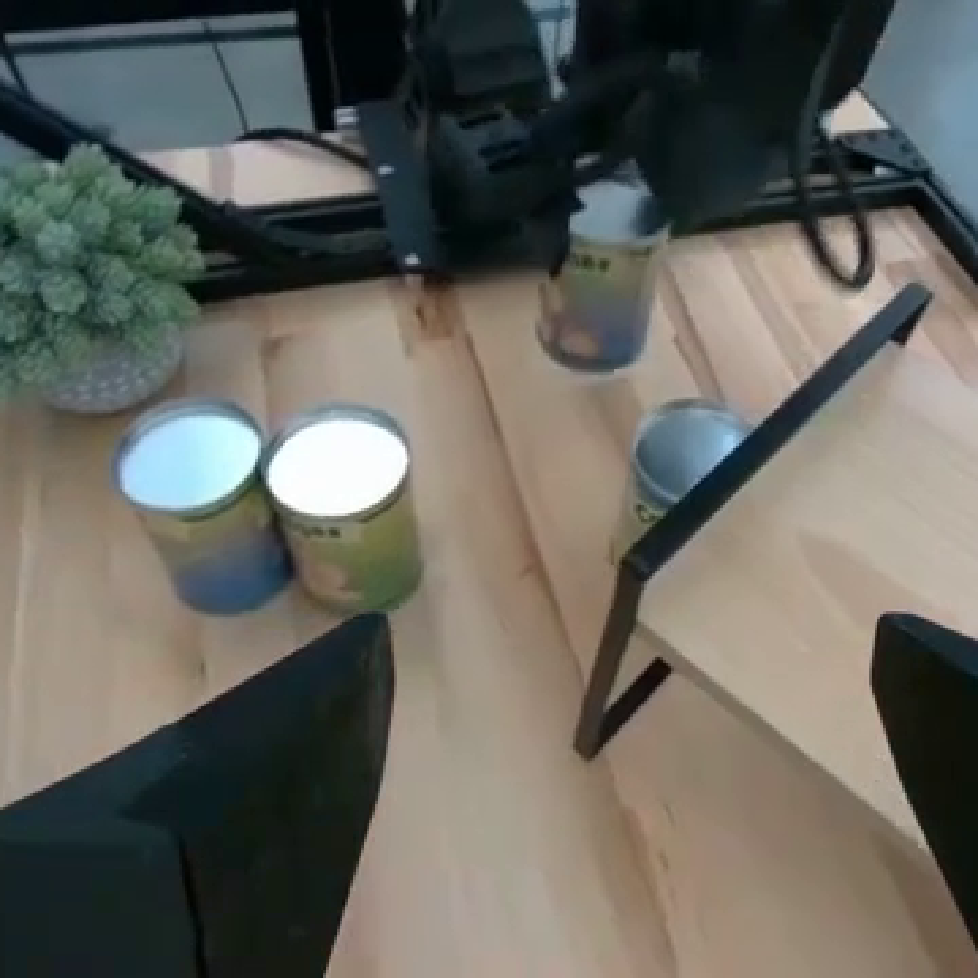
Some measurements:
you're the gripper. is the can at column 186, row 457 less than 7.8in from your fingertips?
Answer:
No
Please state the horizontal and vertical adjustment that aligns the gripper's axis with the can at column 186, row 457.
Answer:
Left by 7.3in; down by 2.8in
